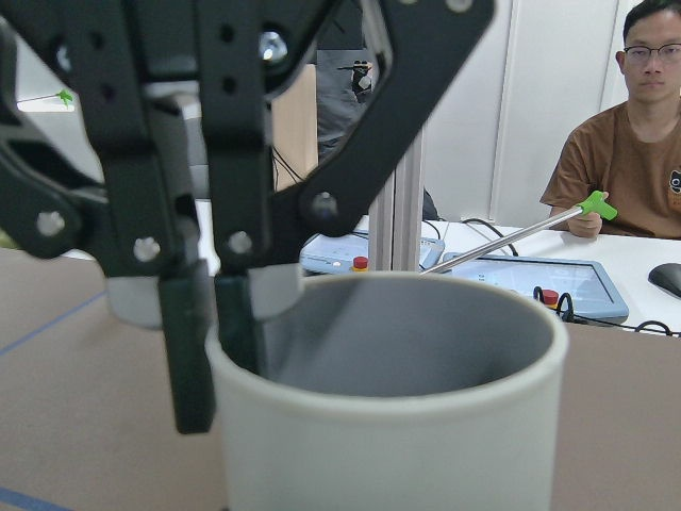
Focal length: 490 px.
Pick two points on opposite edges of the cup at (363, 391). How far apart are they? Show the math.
True span ≈ 7.6 cm
Edge pixels: (216, 391), (559, 391)
Apparent span = 559 − 216 = 343 px
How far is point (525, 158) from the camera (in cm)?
237.1
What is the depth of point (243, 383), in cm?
10.1
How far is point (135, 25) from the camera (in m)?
0.096
